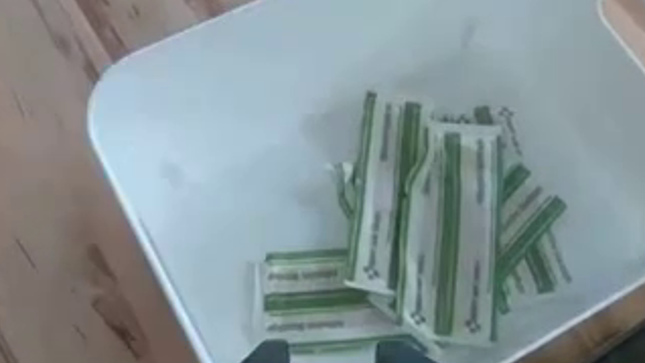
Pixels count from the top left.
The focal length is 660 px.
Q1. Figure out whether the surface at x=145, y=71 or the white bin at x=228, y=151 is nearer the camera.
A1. I'd say the surface at x=145, y=71.

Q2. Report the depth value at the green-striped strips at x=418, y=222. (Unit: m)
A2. I'd estimate 0.263 m.

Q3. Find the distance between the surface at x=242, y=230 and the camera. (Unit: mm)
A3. The depth is 262 mm.

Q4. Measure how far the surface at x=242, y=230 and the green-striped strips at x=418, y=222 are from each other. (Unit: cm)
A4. About 7.0 cm.

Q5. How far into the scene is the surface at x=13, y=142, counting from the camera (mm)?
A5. Its depth is about 276 mm.

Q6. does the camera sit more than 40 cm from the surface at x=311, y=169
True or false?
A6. false

